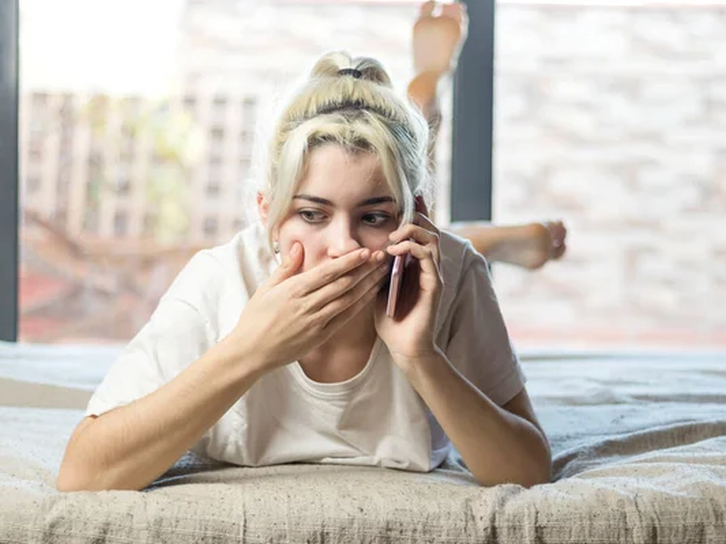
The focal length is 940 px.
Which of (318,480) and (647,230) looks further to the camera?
(647,230)

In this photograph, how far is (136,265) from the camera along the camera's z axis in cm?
499

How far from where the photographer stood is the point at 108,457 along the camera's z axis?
111cm

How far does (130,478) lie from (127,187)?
4.14 metres

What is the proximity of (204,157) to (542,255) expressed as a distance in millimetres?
3210

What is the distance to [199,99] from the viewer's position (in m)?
4.86

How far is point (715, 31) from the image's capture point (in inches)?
218

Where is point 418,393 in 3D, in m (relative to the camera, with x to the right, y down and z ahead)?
(0.07, 0.16, 1.24)

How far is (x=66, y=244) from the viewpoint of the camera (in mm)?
5007

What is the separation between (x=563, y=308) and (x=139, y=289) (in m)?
2.41

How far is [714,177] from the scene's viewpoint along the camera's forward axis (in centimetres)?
548

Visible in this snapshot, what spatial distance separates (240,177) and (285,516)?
13.5ft

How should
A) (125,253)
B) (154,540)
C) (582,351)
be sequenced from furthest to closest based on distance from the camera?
(125,253) > (582,351) > (154,540)

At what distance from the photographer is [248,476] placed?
4.00 ft

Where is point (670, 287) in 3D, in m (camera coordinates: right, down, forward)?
(1.82, 0.09, 5.51)

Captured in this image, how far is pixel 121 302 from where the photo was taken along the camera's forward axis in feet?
16.6

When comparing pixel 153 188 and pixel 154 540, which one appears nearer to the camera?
pixel 154 540

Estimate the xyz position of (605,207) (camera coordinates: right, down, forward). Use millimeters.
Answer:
(1422, -379, 5485)

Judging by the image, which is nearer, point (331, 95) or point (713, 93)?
point (331, 95)

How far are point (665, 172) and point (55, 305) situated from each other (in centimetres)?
356

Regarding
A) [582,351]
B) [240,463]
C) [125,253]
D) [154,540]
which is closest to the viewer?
[154,540]

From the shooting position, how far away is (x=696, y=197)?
550 cm

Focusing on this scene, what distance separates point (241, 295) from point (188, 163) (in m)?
3.92
